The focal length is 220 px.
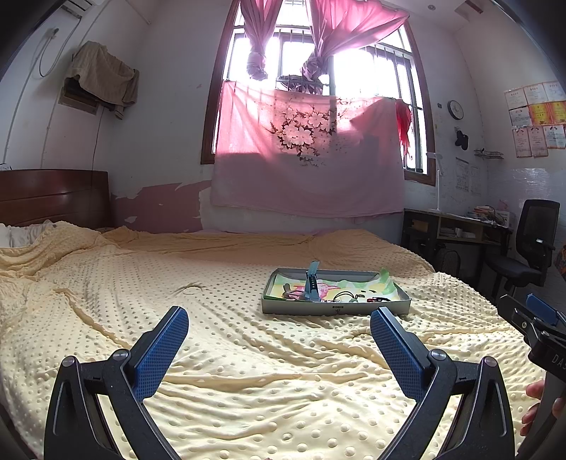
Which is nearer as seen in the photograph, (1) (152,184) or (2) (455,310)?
(2) (455,310)

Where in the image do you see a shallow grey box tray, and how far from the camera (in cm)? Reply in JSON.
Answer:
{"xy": [336, 310], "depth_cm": 44.0}

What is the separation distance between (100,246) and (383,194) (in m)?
1.703

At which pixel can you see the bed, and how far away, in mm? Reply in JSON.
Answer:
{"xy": [177, 283], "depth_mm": 576}

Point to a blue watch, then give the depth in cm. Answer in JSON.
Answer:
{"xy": [312, 283], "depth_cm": 51.2}

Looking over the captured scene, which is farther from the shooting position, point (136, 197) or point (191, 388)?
point (136, 197)

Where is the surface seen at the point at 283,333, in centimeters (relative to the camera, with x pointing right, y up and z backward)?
(0.7, -15.9, -37.8)

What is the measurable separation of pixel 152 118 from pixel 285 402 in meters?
1.880

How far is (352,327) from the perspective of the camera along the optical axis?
39.5cm

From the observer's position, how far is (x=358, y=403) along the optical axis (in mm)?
193

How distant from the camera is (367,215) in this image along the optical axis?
55.20 inches

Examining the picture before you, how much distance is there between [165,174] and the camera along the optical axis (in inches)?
54.17

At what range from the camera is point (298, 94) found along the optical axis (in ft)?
4.184

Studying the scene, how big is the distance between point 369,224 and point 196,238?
116.4 centimetres

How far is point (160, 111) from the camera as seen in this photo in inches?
49.55

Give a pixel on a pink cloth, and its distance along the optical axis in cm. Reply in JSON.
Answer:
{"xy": [308, 159], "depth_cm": 135.2}

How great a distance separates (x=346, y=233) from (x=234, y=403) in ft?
3.829

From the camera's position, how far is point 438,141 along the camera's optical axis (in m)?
1.288

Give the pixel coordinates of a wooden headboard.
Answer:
(53, 198)

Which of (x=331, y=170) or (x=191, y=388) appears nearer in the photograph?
(x=191, y=388)

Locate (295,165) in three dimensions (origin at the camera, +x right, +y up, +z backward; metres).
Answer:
(0.106, 0.534, -1.359)

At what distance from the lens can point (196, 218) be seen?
1.448m
